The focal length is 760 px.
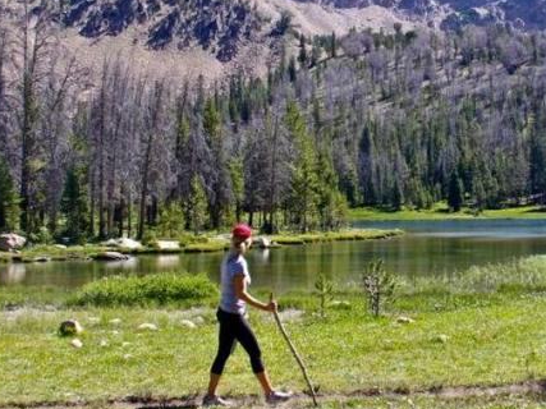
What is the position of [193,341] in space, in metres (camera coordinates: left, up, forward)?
(2.57, -4.56, 25.61)

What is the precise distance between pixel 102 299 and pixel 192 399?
82.1ft

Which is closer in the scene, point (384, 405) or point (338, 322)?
point (384, 405)

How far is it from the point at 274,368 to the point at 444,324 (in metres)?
9.51

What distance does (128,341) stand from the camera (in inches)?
1030

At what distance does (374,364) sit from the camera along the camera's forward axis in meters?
20.2

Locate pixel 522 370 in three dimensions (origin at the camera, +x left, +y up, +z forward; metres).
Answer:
(-6.32, -4.20, 18.66)

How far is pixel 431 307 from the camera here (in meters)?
35.9

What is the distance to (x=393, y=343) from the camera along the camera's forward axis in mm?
23537

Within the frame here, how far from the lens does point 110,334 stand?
1110 inches

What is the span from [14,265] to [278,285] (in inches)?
1209

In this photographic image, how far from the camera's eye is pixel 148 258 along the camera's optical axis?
7737cm

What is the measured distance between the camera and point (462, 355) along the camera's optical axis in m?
21.0

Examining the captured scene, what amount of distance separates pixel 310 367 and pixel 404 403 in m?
4.84

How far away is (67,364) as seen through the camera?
71.8 feet

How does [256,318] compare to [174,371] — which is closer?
[174,371]

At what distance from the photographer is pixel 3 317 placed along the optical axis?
35302 mm

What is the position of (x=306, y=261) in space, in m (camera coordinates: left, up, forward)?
(-3.22, -5.28, 70.49)

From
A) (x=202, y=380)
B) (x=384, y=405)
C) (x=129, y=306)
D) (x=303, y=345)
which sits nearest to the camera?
(x=384, y=405)

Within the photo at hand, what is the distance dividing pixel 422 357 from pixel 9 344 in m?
13.8

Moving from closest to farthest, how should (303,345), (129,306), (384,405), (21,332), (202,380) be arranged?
(384,405)
(202,380)
(303,345)
(21,332)
(129,306)

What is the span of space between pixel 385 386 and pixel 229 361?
586 cm

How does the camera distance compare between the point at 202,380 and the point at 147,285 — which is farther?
the point at 147,285
